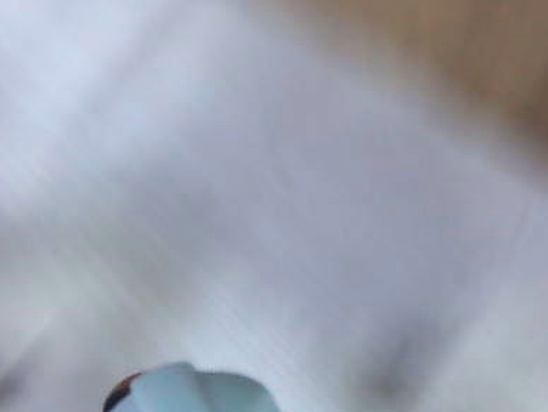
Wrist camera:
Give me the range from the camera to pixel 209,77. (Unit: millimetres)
184 millimetres
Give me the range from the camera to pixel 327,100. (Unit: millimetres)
178 millimetres
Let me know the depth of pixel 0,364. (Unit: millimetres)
170 millimetres
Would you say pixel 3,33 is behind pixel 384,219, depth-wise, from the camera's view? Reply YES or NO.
YES
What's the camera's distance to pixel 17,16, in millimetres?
196 millimetres
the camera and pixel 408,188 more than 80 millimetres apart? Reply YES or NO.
YES
